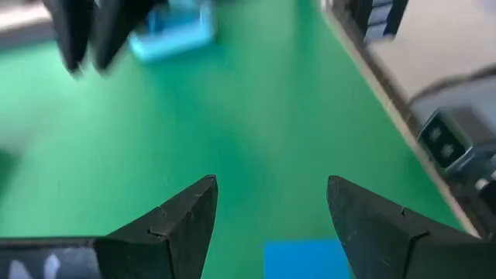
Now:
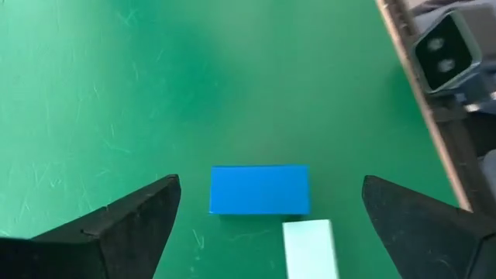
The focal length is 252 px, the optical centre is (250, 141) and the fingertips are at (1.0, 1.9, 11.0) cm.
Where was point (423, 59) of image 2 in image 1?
[430, 144]
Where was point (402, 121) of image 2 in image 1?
[422, 196]
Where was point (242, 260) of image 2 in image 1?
out of view
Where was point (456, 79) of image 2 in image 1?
[458, 162]
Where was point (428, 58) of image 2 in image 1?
[433, 144]
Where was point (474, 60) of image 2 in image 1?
[467, 147]
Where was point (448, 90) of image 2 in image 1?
[456, 169]
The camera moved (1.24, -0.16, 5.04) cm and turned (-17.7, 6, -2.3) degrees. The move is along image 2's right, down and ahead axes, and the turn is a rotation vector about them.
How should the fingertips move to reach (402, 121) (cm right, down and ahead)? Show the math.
Same point in image 1: (422, 196)
Lens distortion: small
Corrected for the turn = (422, 196) rotated by (17.7, -6, 2.3) degrees = (382, 122)
Shift in x = 382 - 402 = -20 px
Pixels from centre = 382 - 250 = 132 px
Depth = (focal length · move right - pixels from centre · move ahead) / shift = (252 · 1.24 - 132 · 5.04) / (-20) = (312.48 - 665.28) / (-20) = -352.8 / (-20) = 17.6 cm
Right of the camera ≈ 10.8 cm
Down from the camera ≈ -1.4 cm
From the fingertips = (right, down, depth) - fingertips = (10.8, -1.4, 17.6) - (1.0, 1.9, 11.0) = (9.8, -3.3, 6.6) cm
Would closing now pinch that exact spot? no
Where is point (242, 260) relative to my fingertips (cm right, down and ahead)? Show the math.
Same point in image 1: out of view, so can't triangulate
Depth by eye ≈ 16.4 cm
Right of the camera = (x - centre x) · depth / focal length = (242 - 250) · 16.4 / 252 = -0.5 cm
Down from the camera = (y - centre y) · depth / focal length = (260 - 141) · 16.4 / 252 = 7.7 cm
From the fingertips = (right, down, depth) - fingertips = (-0.5, 7.7, 16.4) - (1.0, 1.9, 11.0) = (-1.5, 5.8, 5.4) cm
Would closing now pinch that exact spot? no
